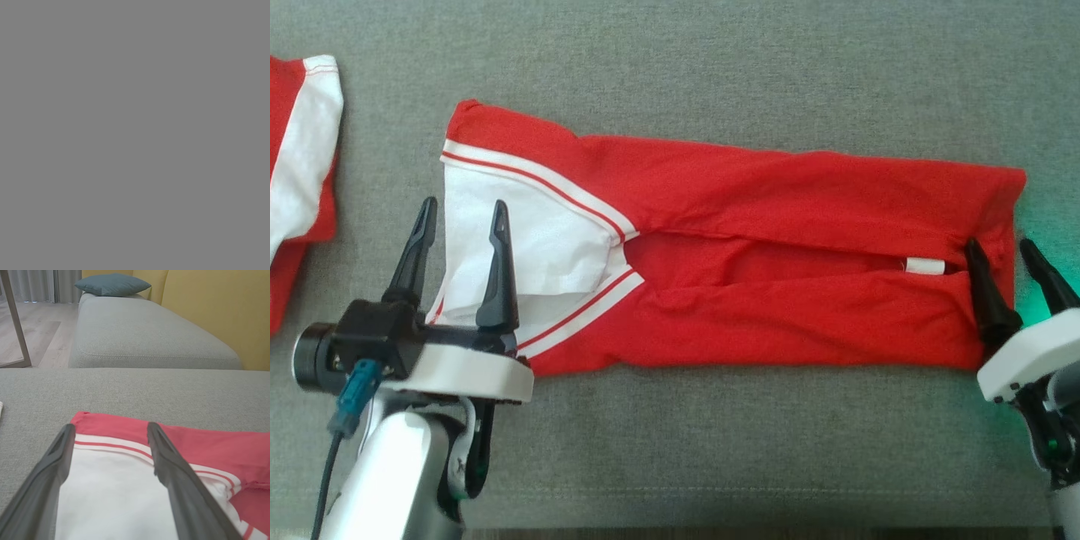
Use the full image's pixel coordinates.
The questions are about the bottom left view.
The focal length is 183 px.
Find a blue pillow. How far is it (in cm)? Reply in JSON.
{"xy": [112, 283], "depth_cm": 138.8}
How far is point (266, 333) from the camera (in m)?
0.541
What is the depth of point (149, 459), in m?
0.167
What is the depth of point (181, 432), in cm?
19.4
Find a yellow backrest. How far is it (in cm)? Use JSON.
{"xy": [263, 315], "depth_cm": 54.6}
